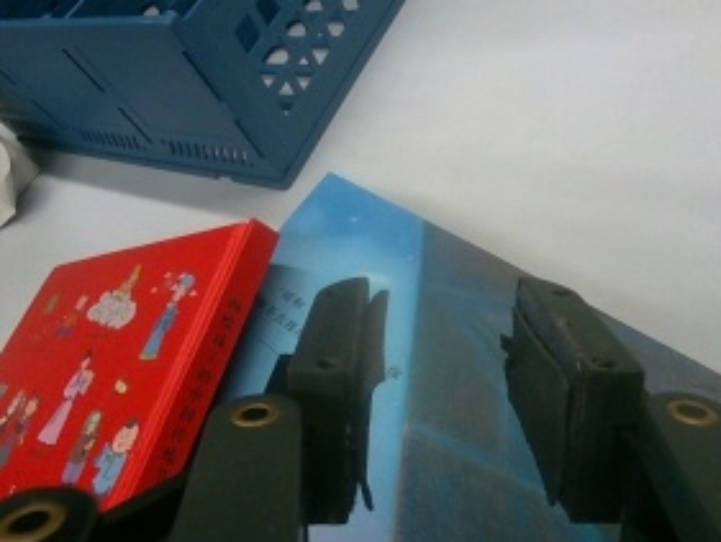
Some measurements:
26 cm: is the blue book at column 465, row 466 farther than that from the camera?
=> no
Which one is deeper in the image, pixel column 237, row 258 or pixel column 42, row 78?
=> pixel column 42, row 78
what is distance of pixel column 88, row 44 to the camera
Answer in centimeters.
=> 25.0
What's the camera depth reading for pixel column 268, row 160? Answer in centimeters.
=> 26.7
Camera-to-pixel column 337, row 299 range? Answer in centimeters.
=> 9.5
